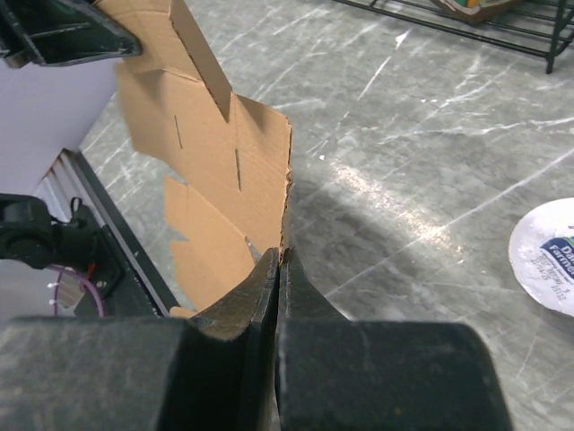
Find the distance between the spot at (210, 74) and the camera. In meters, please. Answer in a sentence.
The camera is 0.191 metres from the spot at (210, 74).
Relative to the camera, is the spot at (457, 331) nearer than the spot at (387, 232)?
Yes.
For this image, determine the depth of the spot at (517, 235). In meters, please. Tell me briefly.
Roughly 0.229 metres from the viewpoint.
